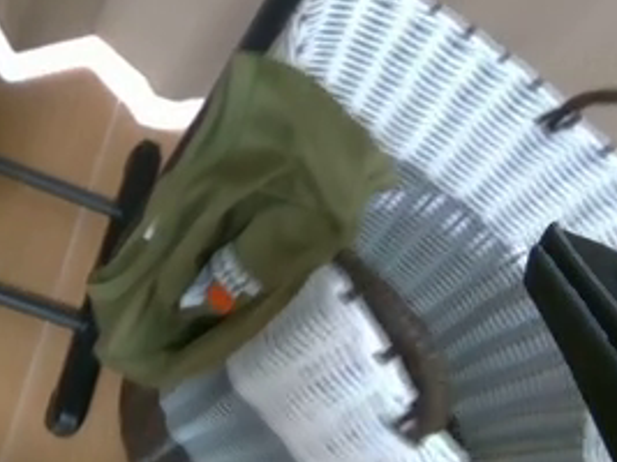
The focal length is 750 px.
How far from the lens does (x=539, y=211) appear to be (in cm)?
71.0

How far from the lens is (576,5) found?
2.793ft

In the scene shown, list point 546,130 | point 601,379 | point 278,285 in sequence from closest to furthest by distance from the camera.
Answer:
point 601,379 → point 278,285 → point 546,130

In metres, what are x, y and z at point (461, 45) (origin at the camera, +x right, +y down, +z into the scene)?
(0.123, -0.152, 0.653)

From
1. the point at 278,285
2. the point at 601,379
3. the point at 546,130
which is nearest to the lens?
the point at 601,379

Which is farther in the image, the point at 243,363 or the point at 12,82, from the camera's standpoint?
the point at 12,82

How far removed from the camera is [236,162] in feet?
1.443

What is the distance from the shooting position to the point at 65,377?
2.489ft

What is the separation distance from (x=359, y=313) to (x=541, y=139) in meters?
0.319

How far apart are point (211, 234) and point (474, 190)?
37.3cm

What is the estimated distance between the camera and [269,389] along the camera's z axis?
0.526 metres

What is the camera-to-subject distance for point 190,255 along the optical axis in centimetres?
44.0

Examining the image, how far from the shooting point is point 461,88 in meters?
0.671

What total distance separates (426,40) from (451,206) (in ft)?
0.588

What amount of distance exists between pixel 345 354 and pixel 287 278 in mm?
66

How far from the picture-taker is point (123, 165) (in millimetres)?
902

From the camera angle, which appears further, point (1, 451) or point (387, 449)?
point (1, 451)

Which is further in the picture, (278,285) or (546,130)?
(546,130)

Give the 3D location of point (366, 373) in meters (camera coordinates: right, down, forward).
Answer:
(0.034, 0.085, 0.451)

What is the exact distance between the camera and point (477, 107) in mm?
674

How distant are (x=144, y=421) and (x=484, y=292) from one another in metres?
0.366

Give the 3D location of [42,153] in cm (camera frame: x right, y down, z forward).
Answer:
(-31.0, -9.0, 85.2)

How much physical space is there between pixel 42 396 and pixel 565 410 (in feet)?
1.680
